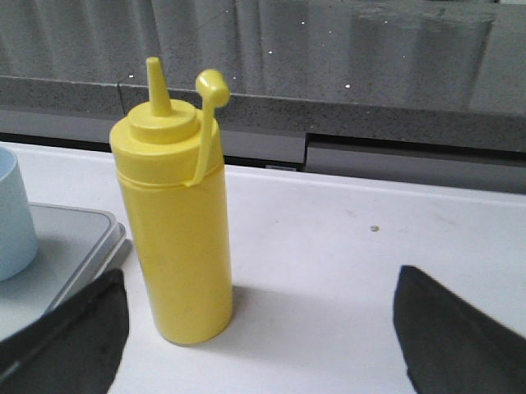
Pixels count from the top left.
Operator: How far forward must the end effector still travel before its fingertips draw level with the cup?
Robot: Still 16.6 cm.
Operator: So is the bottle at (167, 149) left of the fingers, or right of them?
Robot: From what I can see, left.
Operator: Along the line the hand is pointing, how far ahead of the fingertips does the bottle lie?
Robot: That'd be 10.2 cm.
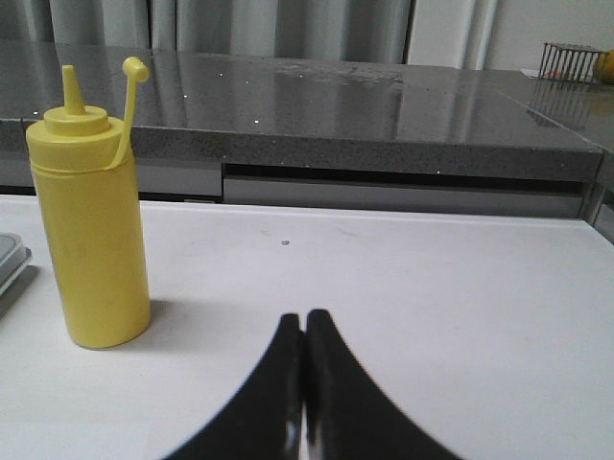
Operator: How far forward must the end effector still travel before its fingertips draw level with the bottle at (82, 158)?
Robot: Still 18.9 cm.
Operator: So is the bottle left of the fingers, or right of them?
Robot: From what I can see, left.
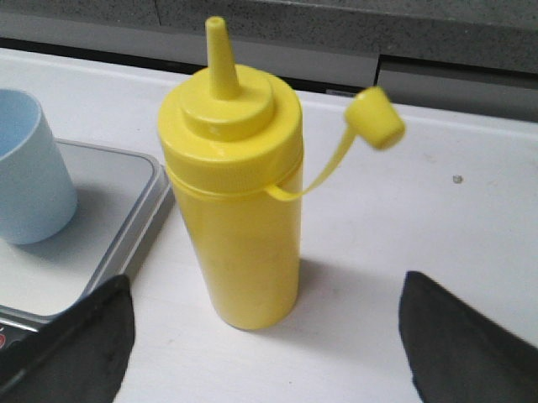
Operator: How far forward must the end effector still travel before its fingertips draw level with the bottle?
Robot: Still 5.5 cm.
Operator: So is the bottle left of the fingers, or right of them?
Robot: From what I can see, left.
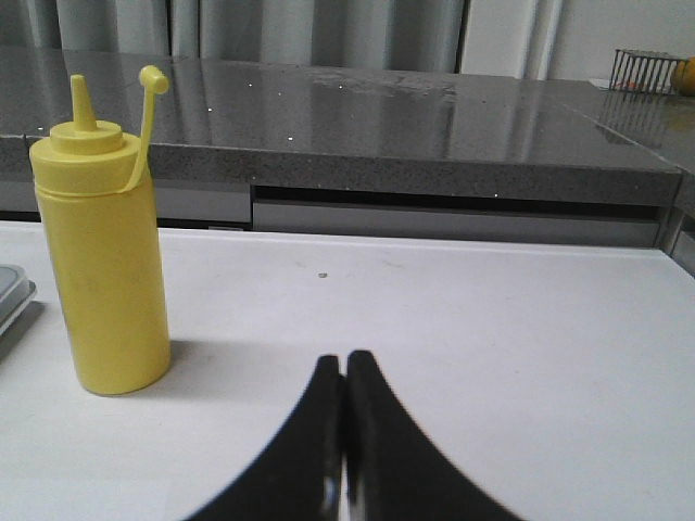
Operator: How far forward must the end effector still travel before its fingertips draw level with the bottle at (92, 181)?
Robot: Still 19.1 cm.
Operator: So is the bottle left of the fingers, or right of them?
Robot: From what I can see, left.
